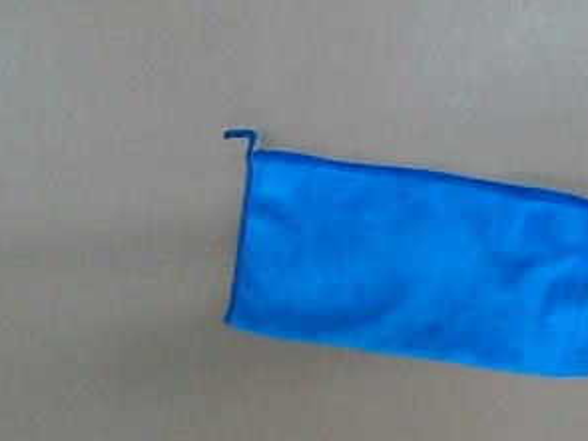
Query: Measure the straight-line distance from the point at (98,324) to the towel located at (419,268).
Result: About 26.4 centimeters, straight-line.
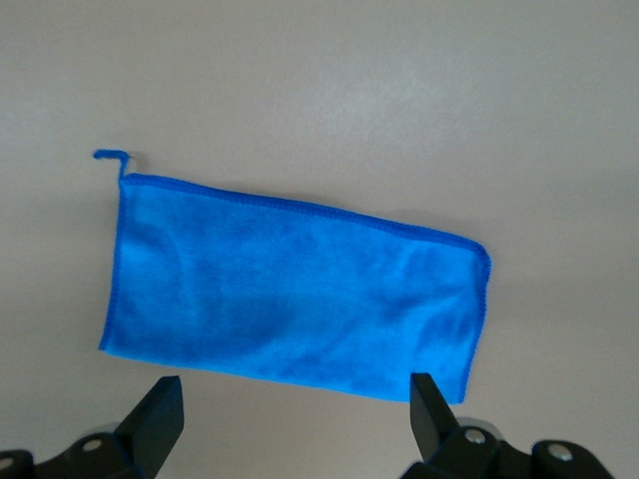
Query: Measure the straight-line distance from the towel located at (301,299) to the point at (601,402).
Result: About 26.8 centimeters, straight-line.
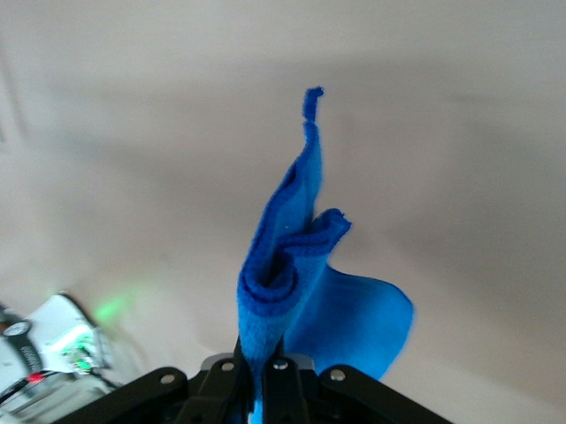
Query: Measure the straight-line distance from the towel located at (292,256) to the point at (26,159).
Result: About 78.3 centimeters, straight-line.
